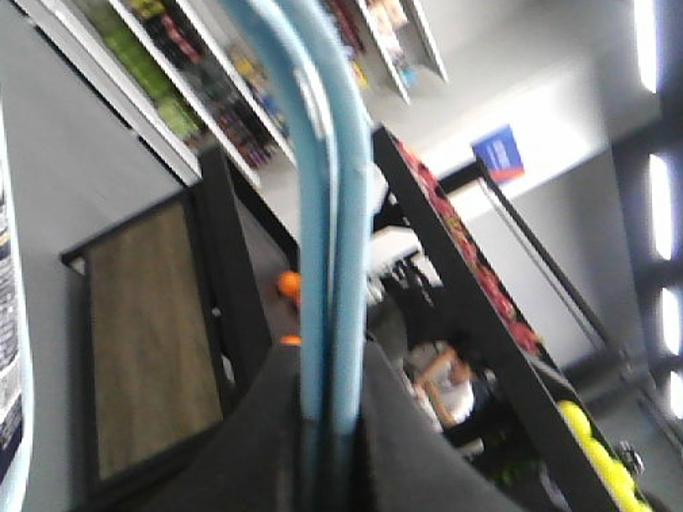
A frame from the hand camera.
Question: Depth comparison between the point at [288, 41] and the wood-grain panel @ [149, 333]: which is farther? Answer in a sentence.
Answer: The wood-grain panel @ [149, 333] lies farther out.

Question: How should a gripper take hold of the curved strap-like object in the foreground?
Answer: It should close gently around the strap and lift slowly, so that it doesn't slip or twist.

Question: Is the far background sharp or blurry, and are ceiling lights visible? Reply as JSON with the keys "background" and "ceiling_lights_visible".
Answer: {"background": "blurry", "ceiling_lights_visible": true}

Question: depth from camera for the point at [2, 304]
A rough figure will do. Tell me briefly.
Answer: Around 210 millimetres.

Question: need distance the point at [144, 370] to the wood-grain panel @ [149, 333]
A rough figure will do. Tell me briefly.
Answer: 101 millimetres

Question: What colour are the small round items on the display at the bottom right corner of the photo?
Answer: They are bright yellow.

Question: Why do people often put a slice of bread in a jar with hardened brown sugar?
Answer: The sugar takes up moisture from the bread and becomes soft again.

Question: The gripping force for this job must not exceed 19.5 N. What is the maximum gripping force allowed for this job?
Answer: The maximum gripping force allowed is 19.5 N.

